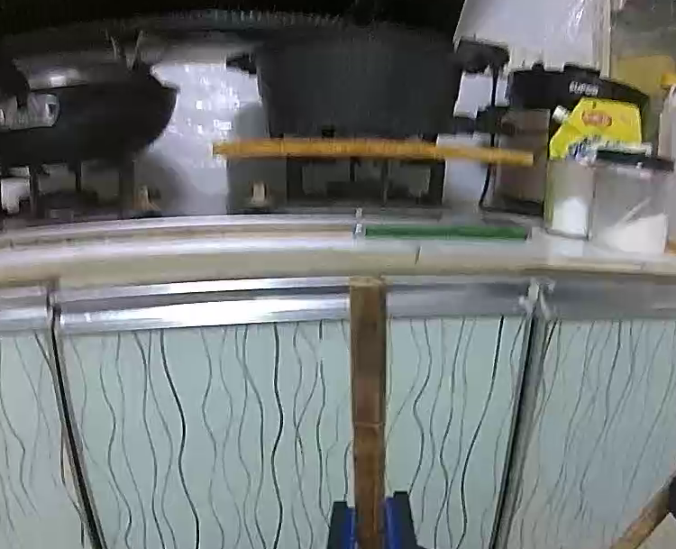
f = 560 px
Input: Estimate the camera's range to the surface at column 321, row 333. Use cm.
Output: Maybe 48.9 centimeters.
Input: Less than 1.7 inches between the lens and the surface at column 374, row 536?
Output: nope
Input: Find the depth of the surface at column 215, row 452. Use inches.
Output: It's about 19.5 inches away.
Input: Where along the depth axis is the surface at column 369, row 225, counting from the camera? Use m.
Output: 0.573 meters, roughly.
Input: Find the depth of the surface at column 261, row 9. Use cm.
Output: About 90.7 centimeters from the camera.
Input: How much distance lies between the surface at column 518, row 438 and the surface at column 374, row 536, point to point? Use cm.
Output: It comes to 48.4 centimeters.
